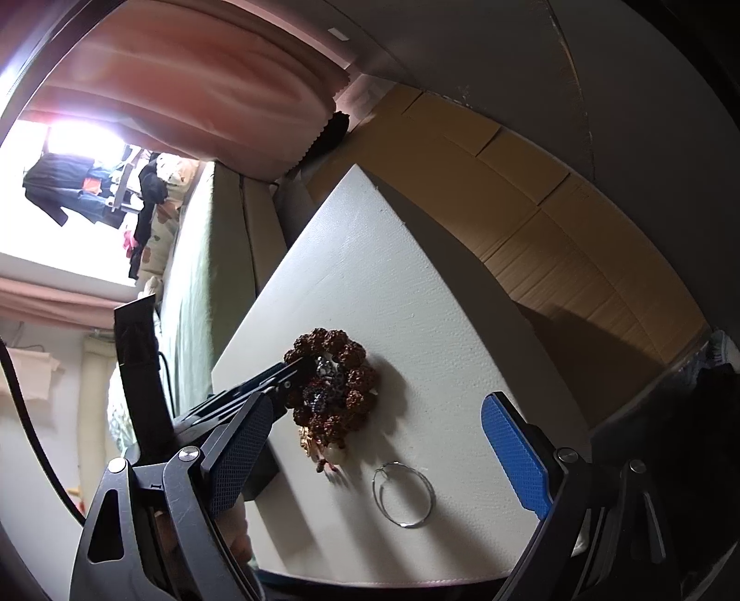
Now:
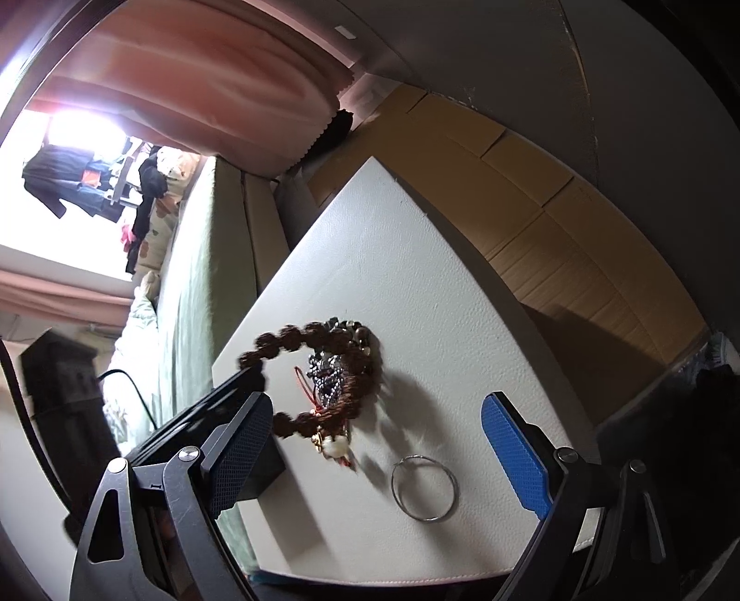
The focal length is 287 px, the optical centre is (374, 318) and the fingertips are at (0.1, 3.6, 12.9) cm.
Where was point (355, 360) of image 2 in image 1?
[342, 369]
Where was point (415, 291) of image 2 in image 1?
[394, 300]
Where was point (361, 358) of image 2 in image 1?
[347, 366]
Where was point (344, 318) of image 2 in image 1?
[330, 328]
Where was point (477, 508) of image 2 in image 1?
[461, 514]
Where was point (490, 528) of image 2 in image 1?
[475, 533]
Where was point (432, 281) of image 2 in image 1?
[409, 290]
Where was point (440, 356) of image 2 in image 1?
[416, 366]
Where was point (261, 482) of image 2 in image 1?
[257, 484]
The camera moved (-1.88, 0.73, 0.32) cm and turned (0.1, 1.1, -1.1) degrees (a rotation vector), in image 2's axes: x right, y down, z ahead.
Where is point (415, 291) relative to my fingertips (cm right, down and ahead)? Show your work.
In image 1: (394, 300)
Lens distortion: small
Without the rotation = (394, 300) rotated by (-0.1, -1.1, 1.1) degrees = (389, 301)
Disparity in x = 389 - 415 = -26 px
Pixels from centre = 389 - 374 = 15 px
Depth = (focal length * move right - pixels from centre * move ahead) / disparity = (287 * (-1.88) - 15 * 0.32) / (-26) = (-539.56 - 4.8) / (-26) = -544.36 / (-26) = 20.9 cm
Right of the camera = (x - centre x) * depth / focal length = (415 - 374) * 20.9 / 287 = 3.0 cm
Down from the camera = (y - centre y) * depth / focal length = (291 - 318) * 20.9 / 287 = -2.0 cm
From the fingertips = (right, down, depth) - fingertips = (3.0, -2.0, 20.9) - (0.1, 3.6, 12.9) = (2.9, -5.6, 8.0) cm
Would closing now pinch that exact spot? no
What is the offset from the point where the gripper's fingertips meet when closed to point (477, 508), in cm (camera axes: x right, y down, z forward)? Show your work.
In image 1: (461, 514)
Lens distortion: too large to triangulate
Estimated depth ≈ 13.8 cm
Right of the camera ≈ 6.3 cm
Down from the camera ≈ 11.6 cm
From the fingertips = (right, down, depth) - fingertips = (6.3, 11.6, 13.8) - (0.1, 3.6, 12.9) = (6.2, 8.0, 0.9) cm
Would closing now pinch that exact spot? no
